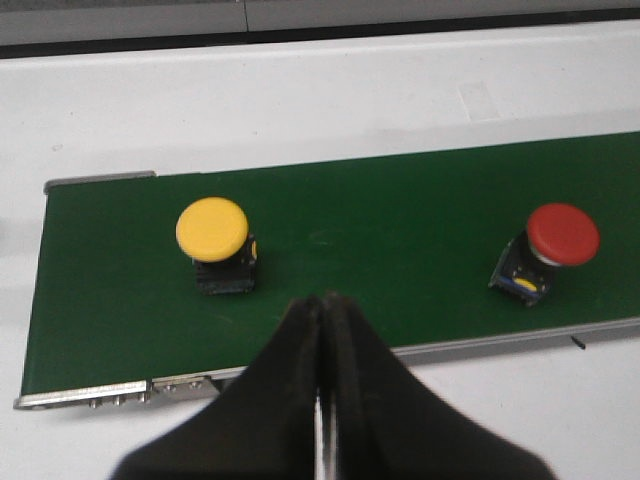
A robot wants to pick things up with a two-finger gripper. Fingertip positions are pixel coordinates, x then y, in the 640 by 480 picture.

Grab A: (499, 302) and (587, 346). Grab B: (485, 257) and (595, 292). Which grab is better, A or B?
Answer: B

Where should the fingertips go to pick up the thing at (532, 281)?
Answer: [[501, 221], [581, 292]]

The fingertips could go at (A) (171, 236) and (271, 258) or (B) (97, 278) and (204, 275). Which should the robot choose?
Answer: A

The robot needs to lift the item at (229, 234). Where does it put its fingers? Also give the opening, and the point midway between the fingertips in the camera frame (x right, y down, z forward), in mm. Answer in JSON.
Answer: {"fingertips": [[170, 251], [272, 250]], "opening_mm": 64, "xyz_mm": [-63, 21, 311]}

